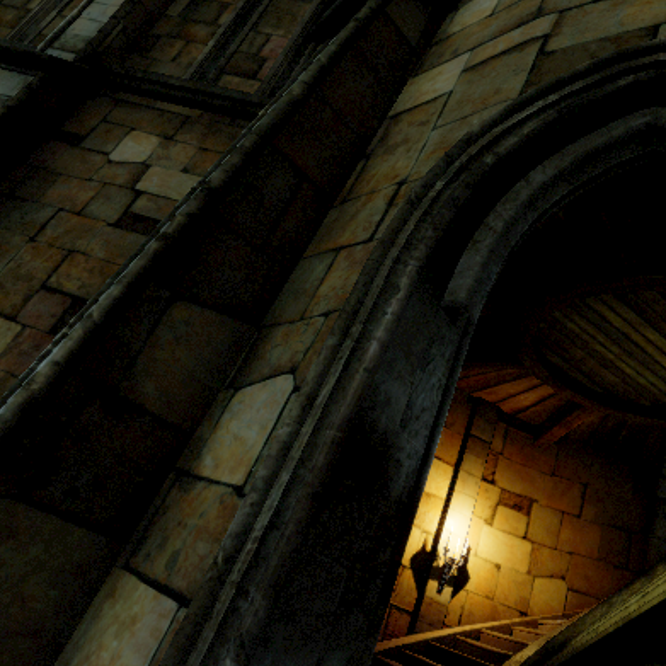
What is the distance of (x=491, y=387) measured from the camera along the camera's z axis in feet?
32.5

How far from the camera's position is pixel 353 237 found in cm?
287

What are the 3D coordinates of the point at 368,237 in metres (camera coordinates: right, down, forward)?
(0.19, -0.48, 2.76)

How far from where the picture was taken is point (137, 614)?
81.1 inches

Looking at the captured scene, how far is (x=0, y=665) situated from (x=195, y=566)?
0.83 metres

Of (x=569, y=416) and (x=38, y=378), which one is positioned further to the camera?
(x=569, y=416)

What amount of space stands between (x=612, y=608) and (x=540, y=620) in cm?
216

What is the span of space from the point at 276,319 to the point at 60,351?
100 centimetres

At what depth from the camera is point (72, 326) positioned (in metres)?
3.08

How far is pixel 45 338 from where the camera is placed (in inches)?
191

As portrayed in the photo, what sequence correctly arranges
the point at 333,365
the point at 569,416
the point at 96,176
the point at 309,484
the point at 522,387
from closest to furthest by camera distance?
1. the point at 309,484
2. the point at 333,365
3. the point at 96,176
4. the point at 569,416
5. the point at 522,387

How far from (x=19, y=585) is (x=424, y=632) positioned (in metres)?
8.14

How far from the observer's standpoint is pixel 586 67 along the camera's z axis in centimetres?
247

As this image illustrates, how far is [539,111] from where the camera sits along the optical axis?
2.53m

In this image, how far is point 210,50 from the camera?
704 cm

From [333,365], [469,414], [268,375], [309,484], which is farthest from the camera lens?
[469,414]

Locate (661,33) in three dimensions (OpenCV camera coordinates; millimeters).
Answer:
(1572, -1426, 2509)

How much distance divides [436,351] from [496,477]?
8522 millimetres

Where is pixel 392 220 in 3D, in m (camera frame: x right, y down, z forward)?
(0.28, -0.51, 2.48)

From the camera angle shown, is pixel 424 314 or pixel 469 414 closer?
pixel 424 314

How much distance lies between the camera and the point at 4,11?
310 inches

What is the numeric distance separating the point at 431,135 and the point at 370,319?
4.68ft

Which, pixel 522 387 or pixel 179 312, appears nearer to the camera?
pixel 179 312
